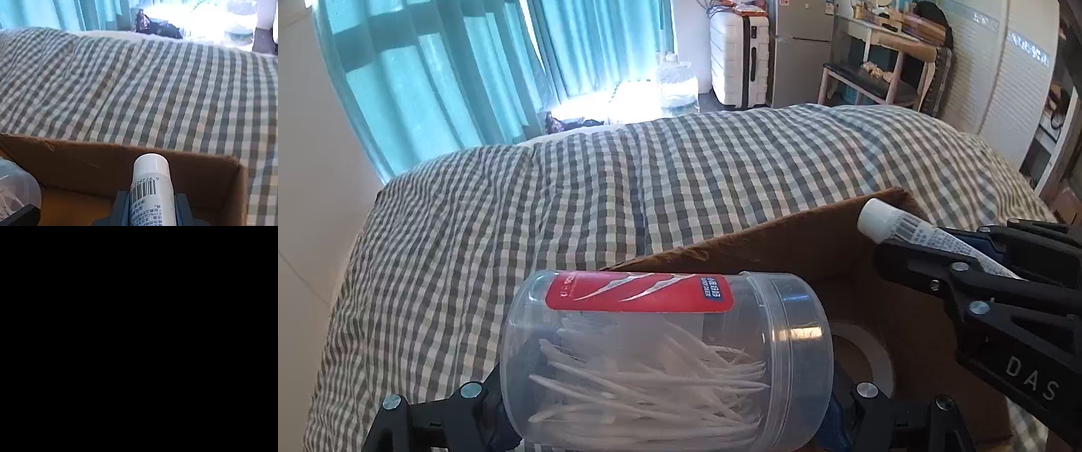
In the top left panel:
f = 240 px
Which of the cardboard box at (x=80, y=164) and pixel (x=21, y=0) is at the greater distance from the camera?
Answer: pixel (x=21, y=0)
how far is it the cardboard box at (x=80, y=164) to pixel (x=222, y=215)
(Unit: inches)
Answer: 5.1in
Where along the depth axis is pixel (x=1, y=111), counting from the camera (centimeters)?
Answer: 37.1cm
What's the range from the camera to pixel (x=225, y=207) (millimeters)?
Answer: 183mm
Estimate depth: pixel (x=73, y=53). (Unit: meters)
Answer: 0.467m
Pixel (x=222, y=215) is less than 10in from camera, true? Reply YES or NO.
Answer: YES
